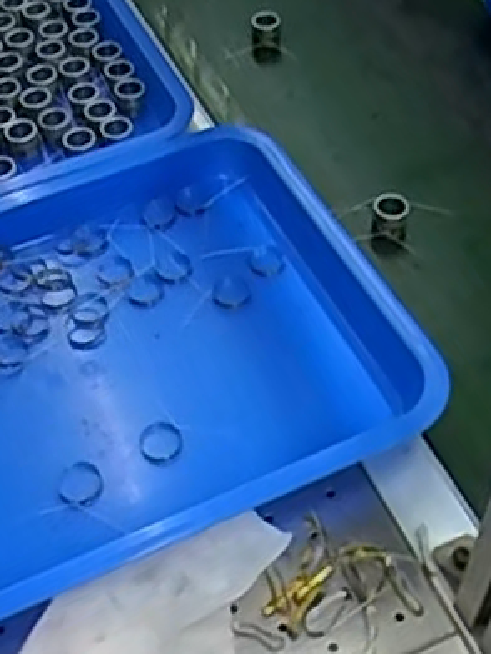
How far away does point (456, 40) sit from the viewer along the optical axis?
84.0 cm

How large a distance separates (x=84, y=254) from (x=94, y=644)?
0.28m

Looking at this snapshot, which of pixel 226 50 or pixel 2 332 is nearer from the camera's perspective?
pixel 2 332

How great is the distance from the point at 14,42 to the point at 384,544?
516 millimetres

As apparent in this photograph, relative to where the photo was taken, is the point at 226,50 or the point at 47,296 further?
the point at 226,50

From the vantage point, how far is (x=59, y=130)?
2.410ft

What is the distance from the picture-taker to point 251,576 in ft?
1.73

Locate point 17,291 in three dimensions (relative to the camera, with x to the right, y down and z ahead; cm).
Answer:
(-15.6, -2.5, 65.8)

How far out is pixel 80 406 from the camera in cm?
60.7

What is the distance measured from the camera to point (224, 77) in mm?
819

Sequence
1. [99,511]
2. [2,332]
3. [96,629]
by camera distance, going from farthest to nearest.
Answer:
[2,332]
[99,511]
[96,629]

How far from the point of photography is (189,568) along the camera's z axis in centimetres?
53.5

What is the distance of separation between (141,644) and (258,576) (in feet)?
0.23

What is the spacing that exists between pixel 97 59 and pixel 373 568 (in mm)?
463

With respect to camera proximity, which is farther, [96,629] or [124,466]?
[124,466]

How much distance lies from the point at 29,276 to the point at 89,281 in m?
0.04

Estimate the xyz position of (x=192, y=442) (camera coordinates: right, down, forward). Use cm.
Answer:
(-3.2, 6.9, 59.1)

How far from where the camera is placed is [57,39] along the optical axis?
2.642 ft

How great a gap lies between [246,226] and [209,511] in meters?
0.25

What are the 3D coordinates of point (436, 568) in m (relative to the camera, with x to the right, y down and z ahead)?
(0.104, 0.130, 0.544)

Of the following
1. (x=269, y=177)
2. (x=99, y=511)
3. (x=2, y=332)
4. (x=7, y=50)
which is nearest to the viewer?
(x=99, y=511)

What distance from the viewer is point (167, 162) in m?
0.71

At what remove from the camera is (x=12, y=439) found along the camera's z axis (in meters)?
0.59
